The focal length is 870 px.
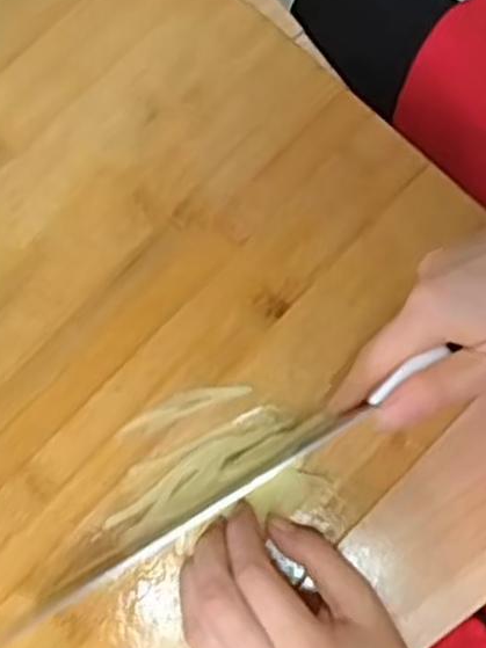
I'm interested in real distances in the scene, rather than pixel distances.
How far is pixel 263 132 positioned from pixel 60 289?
0.136 metres

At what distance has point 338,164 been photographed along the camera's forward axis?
0.461m

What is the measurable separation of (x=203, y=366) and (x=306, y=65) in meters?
0.175

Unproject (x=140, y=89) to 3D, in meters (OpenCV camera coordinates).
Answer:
(-0.055, -0.127, 0.466)

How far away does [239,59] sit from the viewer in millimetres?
471

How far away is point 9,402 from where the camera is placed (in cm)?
43.3

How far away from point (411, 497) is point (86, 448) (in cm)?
16.5

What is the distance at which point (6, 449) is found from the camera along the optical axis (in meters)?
0.430

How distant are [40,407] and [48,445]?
0.76 inches

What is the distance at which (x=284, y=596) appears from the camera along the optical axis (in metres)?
0.374

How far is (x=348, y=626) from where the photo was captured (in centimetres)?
38.9

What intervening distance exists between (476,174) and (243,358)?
19.0 cm

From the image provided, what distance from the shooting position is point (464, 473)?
0.443 m

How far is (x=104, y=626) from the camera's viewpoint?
0.422m

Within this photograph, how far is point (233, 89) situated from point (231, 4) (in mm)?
50

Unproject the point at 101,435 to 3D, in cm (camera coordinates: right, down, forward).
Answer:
(-7.0, 5.4, 42.9)

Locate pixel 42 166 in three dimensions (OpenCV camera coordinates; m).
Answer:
(-0.106, -0.084, 0.456)

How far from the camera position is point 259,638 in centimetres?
36.9
